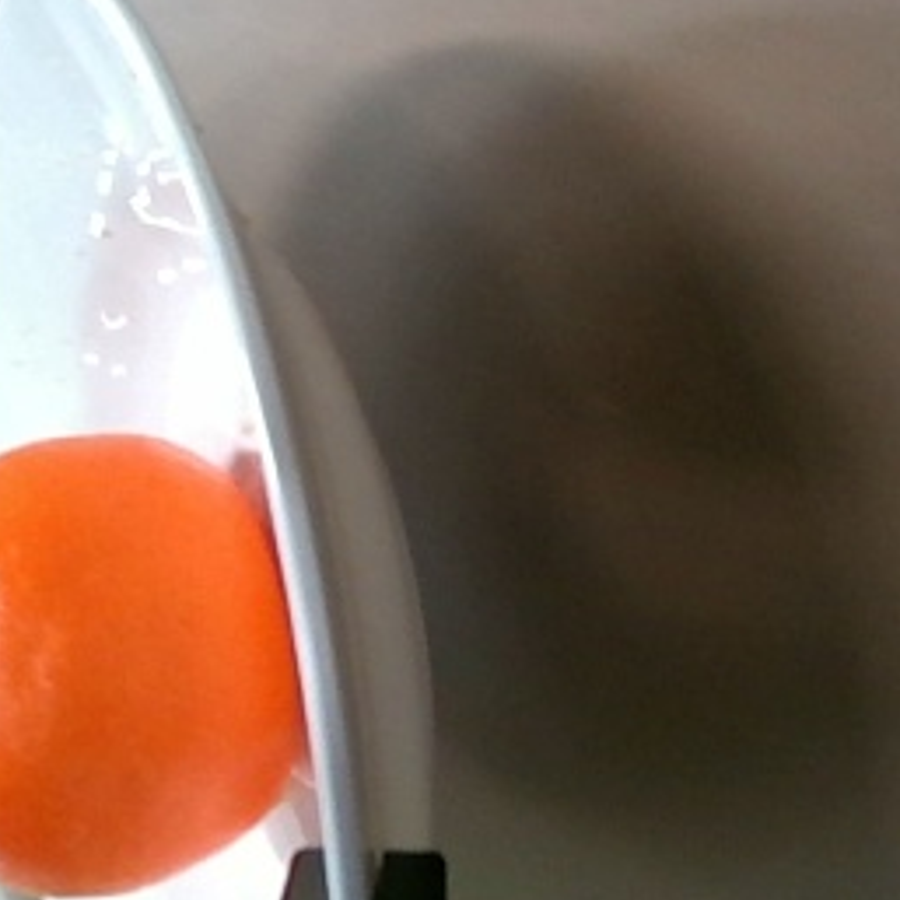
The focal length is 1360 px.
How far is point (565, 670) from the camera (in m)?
0.217
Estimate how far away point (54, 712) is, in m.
0.181
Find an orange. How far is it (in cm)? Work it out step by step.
Position in the image: (103, 691)
Edge pixels: (58, 438), (137, 883)
Size in pixels = √((137 − 58)² + (883 − 438)²) = 452 px
Physical size ≈ 6.6 cm
Depth = focal length × physical size / size in pixels = 1360 × 6.6 / 452 = 19.9 cm
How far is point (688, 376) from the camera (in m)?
0.180
